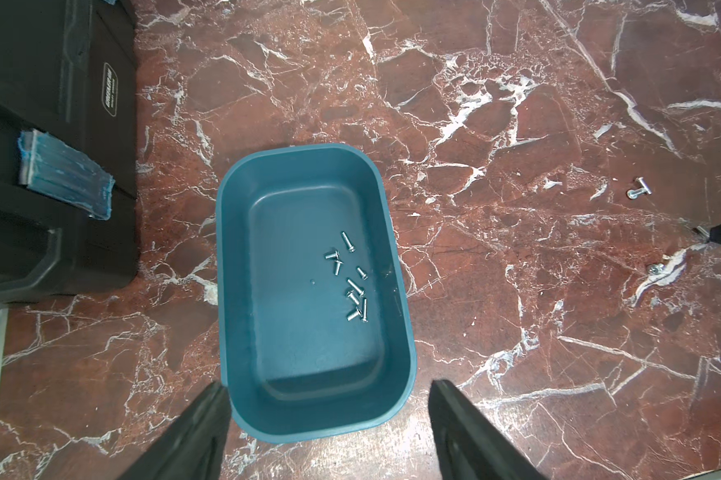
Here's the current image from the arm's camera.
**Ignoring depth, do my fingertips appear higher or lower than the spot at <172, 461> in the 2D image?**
higher

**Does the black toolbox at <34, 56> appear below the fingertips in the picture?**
no

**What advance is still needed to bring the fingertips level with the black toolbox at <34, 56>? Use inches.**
7.8

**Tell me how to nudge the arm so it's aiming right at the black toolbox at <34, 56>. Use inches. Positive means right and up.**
[-9.3, 4.3]

